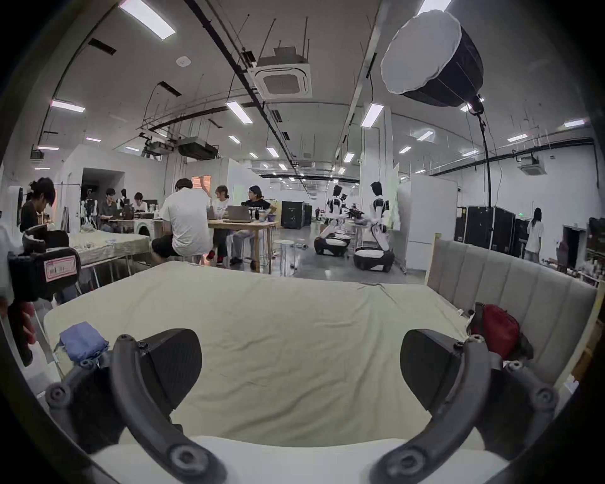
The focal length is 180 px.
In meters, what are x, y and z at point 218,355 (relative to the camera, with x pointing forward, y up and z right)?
(0.431, -0.339, -0.252)

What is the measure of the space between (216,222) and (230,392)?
6.177ft

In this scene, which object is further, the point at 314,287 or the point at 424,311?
the point at 314,287

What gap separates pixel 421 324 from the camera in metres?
0.619

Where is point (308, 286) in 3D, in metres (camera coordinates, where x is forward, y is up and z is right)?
(1.040, -0.260, 0.038)

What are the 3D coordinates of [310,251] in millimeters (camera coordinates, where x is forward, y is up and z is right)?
(4151, -216, 186)

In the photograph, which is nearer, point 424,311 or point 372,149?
point 424,311

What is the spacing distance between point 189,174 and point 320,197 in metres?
6.016

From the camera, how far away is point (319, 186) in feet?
25.435

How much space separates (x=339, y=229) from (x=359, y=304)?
341.7 centimetres

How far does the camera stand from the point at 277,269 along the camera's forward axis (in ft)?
9.140

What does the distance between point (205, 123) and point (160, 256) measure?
278.96 inches

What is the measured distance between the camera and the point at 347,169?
294.96 inches

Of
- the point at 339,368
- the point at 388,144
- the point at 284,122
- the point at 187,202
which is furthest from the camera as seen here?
the point at 284,122

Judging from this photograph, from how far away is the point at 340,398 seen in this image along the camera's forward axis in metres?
0.325

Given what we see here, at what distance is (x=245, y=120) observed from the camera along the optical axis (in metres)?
3.973

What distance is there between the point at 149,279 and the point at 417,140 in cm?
860.0

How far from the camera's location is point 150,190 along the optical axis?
5257 mm

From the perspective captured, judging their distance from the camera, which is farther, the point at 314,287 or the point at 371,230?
the point at 371,230

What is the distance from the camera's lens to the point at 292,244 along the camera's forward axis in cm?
266.3

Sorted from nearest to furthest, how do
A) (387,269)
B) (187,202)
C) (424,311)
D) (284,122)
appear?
(424,311), (187,202), (387,269), (284,122)

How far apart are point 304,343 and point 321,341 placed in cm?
6.1

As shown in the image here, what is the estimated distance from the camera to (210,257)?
2655 mm
